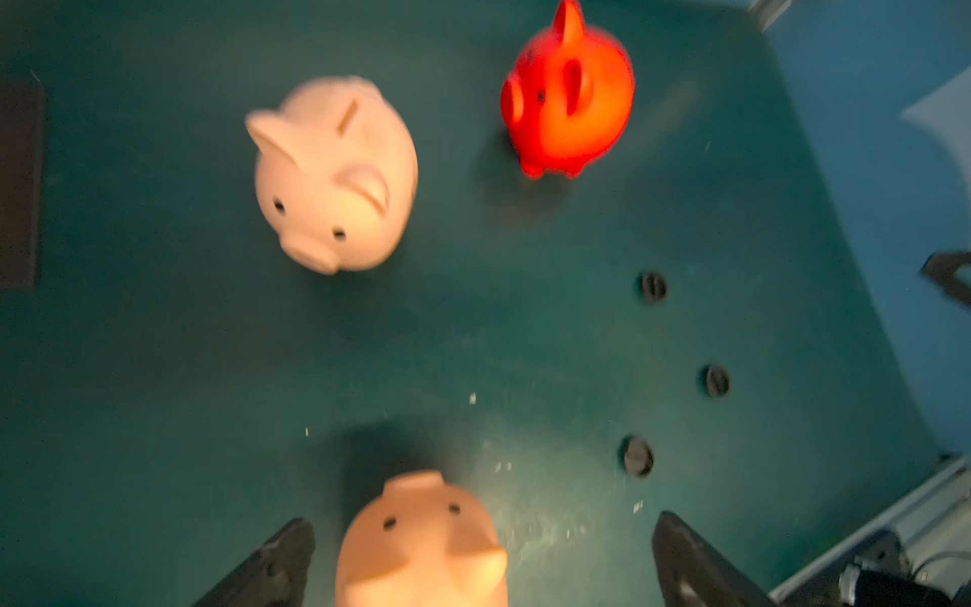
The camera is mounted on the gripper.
- forward distance from the gripper tips along the approach axis to the glossy red plastic piggy bank located at <568, 89>: 258 millimetres.
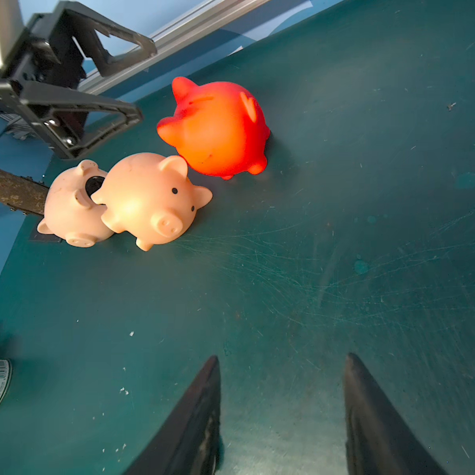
- forward distance from the gripper tips along the approach axis to the peach piggy bank located at <150, 195>: 230 millimetres.
